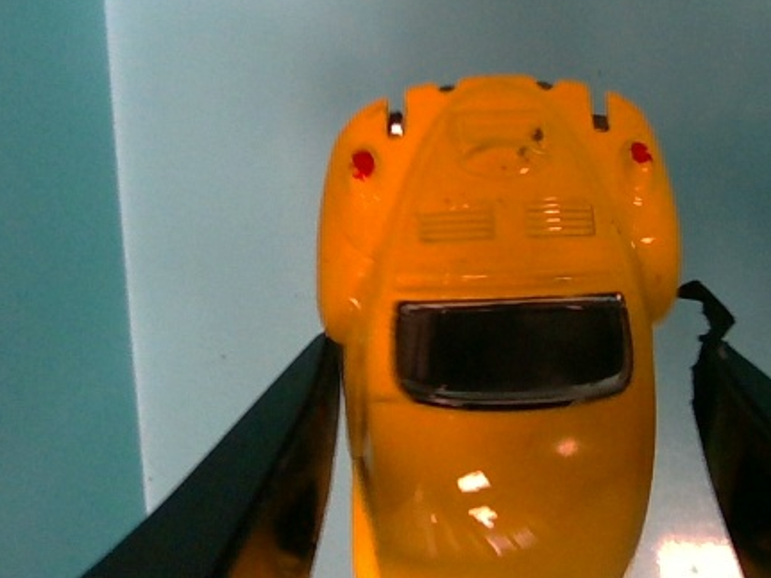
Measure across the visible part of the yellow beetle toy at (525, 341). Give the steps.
True size ≈ 3.7 cm
Edges: (337, 341), (652, 341)
Size in the image = 652 - 337 = 315 px
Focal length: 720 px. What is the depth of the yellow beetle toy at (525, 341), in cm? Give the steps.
Depth = focal length × true size / size in the image = 720 × 3.7 / 315 = 8.5 cm
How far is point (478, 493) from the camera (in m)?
0.078
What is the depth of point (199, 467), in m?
0.071
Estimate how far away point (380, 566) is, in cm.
8.1
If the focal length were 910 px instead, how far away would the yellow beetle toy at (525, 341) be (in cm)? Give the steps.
Depth = focal length × true size / size in the image = 910 × 3.7 / 315 = 10.7 cm
